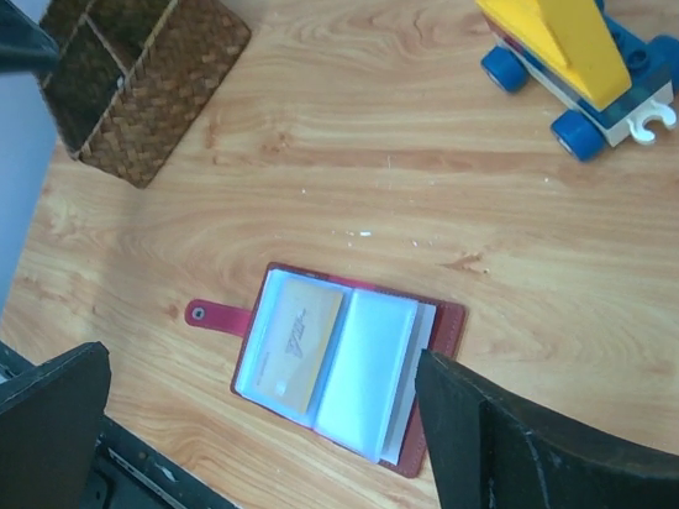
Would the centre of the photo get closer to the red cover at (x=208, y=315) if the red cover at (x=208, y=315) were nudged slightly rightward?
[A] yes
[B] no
A
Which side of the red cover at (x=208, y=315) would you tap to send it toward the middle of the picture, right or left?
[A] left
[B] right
A
